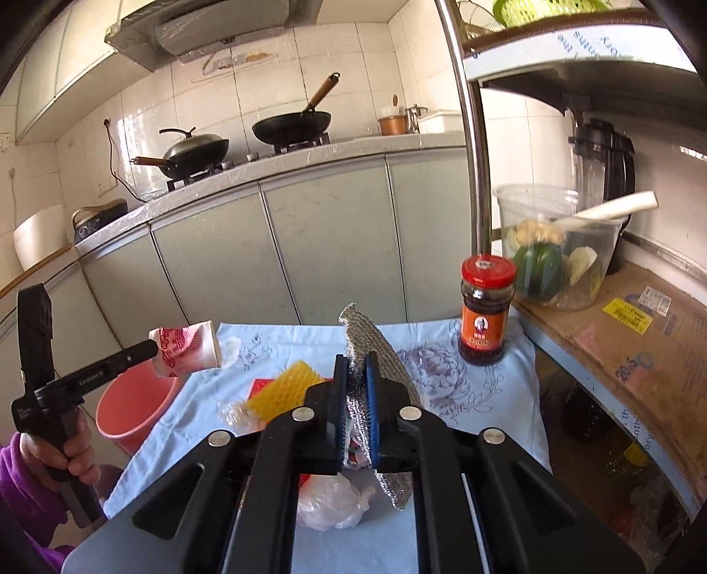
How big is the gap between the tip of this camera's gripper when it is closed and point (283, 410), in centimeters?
14.7

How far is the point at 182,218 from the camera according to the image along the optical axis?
27.45 inches

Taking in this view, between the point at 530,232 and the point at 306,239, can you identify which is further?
the point at 306,239

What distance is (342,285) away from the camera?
3.059 ft

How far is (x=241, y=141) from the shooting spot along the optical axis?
109.9 cm

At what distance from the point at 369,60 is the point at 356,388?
1.56 m

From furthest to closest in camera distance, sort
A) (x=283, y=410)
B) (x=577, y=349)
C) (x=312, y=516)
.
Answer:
1. (x=577, y=349)
2. (x=283, y=410)
3. (x=312, y=516)

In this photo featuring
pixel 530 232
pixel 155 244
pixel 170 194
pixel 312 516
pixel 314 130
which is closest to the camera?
pixel 312 516

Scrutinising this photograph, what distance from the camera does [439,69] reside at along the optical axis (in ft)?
2.68

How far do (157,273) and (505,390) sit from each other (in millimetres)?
977

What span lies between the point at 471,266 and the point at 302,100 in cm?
127.1

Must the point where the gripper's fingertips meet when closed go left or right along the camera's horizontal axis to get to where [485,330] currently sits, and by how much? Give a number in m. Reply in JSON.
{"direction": "right", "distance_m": 0.154}

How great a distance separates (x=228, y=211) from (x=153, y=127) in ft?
2.97

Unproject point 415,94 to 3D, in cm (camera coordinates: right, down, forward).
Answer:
(30.4, -97.5, 107.2)

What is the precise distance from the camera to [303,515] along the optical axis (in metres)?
0.16

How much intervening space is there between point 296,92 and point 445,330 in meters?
1.30

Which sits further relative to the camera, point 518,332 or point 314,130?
point 314,130

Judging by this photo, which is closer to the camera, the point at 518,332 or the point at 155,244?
the point at 518,332

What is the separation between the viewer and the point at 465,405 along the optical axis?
28.3 cm

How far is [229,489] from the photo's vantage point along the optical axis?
0.05 metres

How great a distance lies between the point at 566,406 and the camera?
1.624 ft

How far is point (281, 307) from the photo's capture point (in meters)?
0.91

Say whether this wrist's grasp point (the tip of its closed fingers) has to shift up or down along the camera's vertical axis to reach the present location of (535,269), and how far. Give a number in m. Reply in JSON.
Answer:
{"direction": "up", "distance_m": 0.069}

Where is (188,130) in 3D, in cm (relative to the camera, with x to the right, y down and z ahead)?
(-82.0, -79.9, 99.0)

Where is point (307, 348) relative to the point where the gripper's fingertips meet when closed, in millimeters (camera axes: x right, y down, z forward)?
(-75, 54, 292)

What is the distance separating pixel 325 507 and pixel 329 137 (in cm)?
140.1

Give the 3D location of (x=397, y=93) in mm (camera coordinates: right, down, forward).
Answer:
(227, -1050, 1160)
